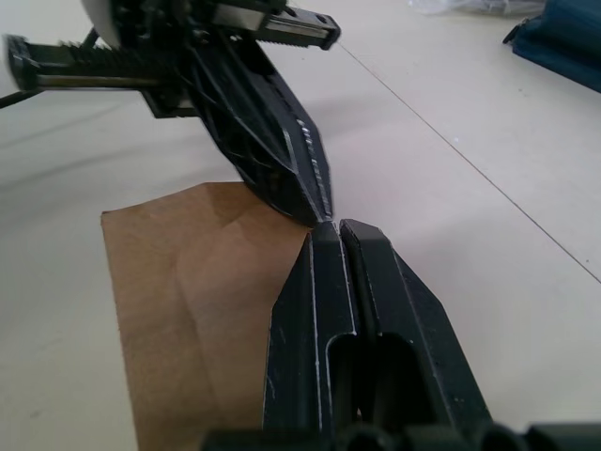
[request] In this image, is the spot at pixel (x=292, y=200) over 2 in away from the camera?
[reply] Yep.
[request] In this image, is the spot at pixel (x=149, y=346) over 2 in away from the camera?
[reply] Yep.
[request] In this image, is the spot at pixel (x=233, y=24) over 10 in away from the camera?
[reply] Nope.
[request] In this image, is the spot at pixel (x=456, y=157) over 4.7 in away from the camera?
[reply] Yep.
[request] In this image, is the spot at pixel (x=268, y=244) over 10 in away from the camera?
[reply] Nope.
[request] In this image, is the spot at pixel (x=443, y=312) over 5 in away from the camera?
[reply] Nope.
